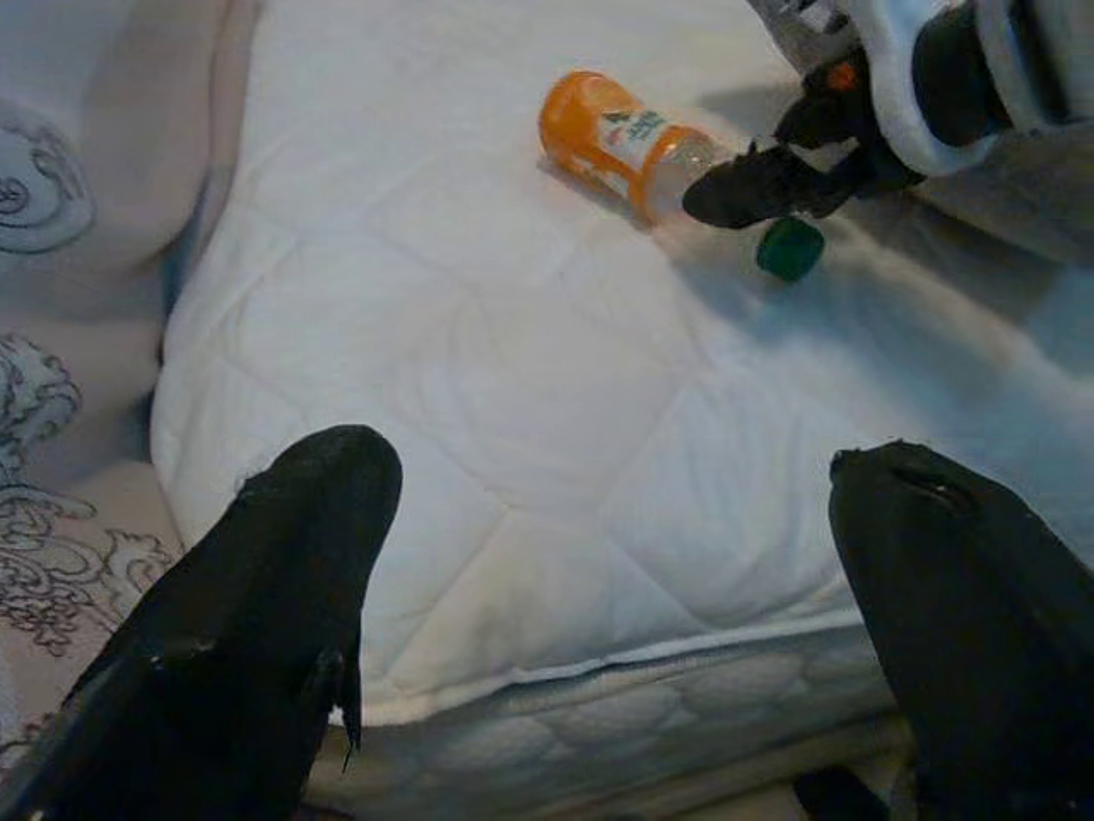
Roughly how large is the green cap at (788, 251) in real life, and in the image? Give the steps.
True span: about 2.8 cm
Edge pixels: (777, 275), (803, 223)
Span in pixels = sqrt((803 - 777)^2 + (275 - 223)^2) = 58 px
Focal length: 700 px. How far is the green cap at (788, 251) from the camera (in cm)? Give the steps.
Distance = focal length * true span / span in pixels = 700 * 2.8 / 58 = 33.8 cm
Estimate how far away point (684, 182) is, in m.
0.365
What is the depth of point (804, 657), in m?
0.363
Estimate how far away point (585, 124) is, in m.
0.388
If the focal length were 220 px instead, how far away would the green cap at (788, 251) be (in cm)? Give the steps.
Distance = focal length * true span / span in pixels = 220 * 2.8 / 58 = 10.6 cm
